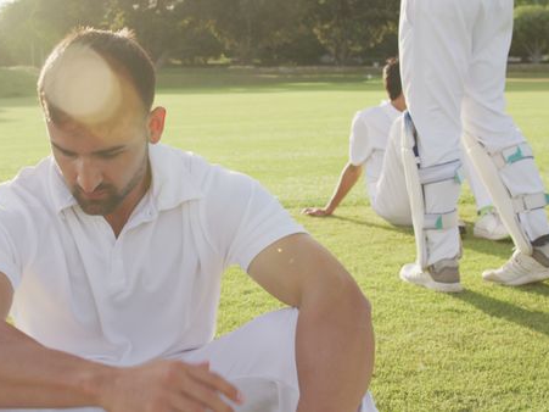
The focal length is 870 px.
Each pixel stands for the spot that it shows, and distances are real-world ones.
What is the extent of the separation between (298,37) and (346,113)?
165 ft

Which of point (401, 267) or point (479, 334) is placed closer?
point (479, 334)

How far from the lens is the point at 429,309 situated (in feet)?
14.6

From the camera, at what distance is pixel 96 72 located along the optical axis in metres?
2.47

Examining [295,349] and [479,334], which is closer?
[295,349]

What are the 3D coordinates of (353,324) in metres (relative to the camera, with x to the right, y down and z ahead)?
(0.21, 0.32, 2.33)

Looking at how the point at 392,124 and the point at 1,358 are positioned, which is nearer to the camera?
the point at 1,358

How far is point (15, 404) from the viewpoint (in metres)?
2.02

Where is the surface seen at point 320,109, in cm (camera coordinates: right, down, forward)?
(119, -250, 2249)

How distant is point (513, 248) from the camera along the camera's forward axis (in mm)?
5976

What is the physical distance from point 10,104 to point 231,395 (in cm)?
2926

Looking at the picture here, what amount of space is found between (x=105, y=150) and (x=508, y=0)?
317 cm

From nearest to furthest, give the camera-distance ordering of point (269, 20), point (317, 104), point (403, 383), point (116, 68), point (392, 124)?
point (116, 68)
point (403, 383)
point (392, 124)
point (317, 104)
point (269, 20)

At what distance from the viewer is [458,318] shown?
14.1 ft

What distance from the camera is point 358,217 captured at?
23.3 feet

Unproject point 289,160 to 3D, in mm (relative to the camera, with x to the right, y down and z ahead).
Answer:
(187, -587, 11180)

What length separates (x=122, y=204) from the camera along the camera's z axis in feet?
8.32

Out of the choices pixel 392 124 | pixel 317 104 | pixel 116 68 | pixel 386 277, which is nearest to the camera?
pixel 116 68

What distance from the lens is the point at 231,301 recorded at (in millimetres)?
4643

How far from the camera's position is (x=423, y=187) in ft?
15.5

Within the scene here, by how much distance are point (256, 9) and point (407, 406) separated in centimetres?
5761

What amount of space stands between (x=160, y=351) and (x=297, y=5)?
58957 millimetres

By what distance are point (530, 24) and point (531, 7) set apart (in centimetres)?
195
